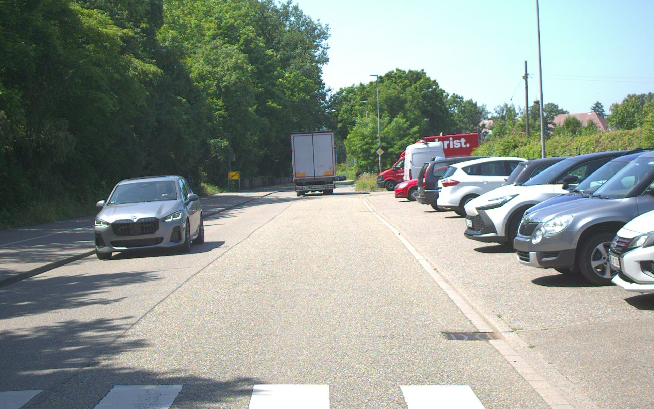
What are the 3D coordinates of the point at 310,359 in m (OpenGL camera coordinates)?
(-0.12, -1.32, -9.74)

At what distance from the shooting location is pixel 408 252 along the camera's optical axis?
21348 mm

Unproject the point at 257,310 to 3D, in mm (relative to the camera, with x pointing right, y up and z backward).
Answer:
(-749, -1211, -12910)

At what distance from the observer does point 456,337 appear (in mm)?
11194

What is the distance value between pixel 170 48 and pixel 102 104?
21.9 metres

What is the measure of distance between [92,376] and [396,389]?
2.38 meters

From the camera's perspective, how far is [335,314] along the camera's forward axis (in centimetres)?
1259

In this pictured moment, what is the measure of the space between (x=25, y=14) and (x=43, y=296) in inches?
960

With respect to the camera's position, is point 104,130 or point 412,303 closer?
point 412,303

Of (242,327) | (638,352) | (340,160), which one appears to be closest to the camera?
(638,352)

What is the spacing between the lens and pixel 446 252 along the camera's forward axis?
68.6ft

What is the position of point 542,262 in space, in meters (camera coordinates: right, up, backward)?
(2.68, -0.76, -14.36)

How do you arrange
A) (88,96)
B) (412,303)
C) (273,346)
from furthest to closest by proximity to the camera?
(88,96) > (412,303) > (273,346)

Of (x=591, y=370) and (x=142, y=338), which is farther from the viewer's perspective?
(x=142, y=338)

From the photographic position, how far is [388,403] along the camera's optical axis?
784 cm

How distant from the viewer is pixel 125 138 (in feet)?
168

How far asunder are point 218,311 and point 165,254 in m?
10.1

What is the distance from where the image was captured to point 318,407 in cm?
775

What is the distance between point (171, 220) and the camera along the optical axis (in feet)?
73.7

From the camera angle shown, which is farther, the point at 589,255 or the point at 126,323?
the point at 589,255

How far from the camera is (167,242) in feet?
74.0

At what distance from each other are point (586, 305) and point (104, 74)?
36808mm

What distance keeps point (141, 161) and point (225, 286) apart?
152ft
